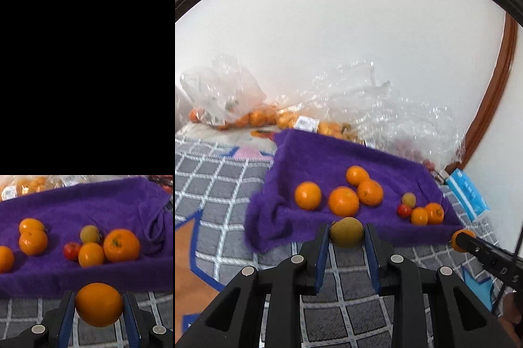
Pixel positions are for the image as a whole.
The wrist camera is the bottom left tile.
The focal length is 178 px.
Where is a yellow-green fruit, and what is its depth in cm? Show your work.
Position in the image: (89, 233)
Edges: (79, 235), (100, 234)
Apparent span = sqrt((100 - 79)^2 + (235 - 234)^2) = 21 px
True span ≈ 2.7 cm
Distance from the camera = focal length * true span / apparent span = 178 * 2.7 / 21 = 22.9 cm
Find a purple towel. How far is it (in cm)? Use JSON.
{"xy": [73, 207], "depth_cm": 32.4}
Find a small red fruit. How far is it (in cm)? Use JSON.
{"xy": [72, 251], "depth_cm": 21.8}
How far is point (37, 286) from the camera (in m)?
0.18
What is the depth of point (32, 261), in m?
0.24
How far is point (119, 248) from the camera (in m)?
0.19
